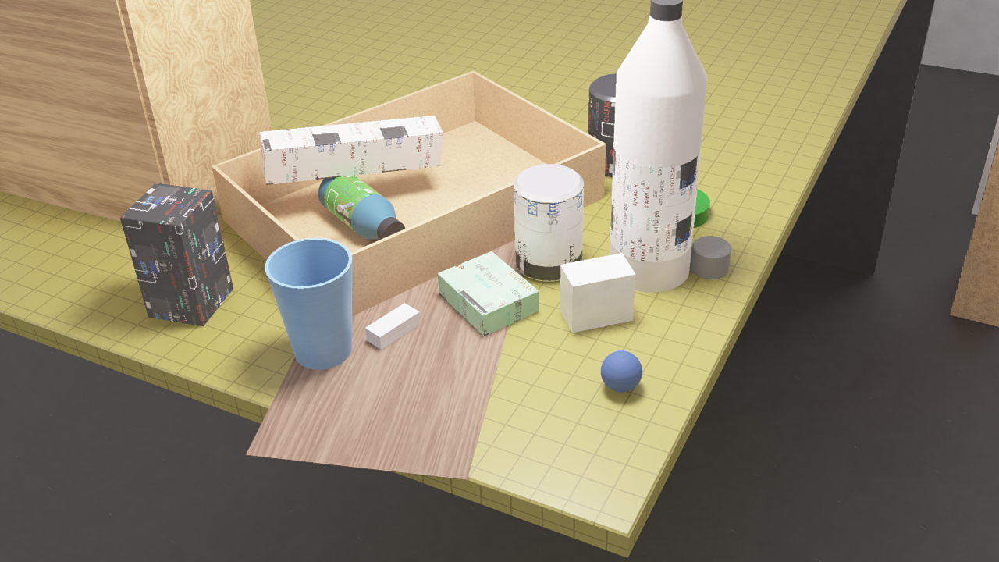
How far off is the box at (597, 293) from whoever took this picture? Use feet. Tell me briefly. 3.5 feet, roughly.
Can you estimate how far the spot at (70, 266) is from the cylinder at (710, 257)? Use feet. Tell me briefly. Estimated: 2.4 feet.
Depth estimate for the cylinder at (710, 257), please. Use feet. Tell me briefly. It's about 3.8 feet away.
